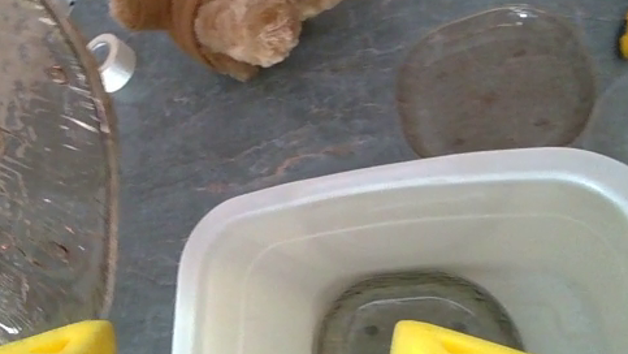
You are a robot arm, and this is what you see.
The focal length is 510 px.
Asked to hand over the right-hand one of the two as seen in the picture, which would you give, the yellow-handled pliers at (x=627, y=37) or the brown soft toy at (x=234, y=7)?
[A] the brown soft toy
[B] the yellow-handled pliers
[B] the yellow-handled pliers
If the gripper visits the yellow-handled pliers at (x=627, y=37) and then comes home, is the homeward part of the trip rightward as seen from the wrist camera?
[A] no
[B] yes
[A] no
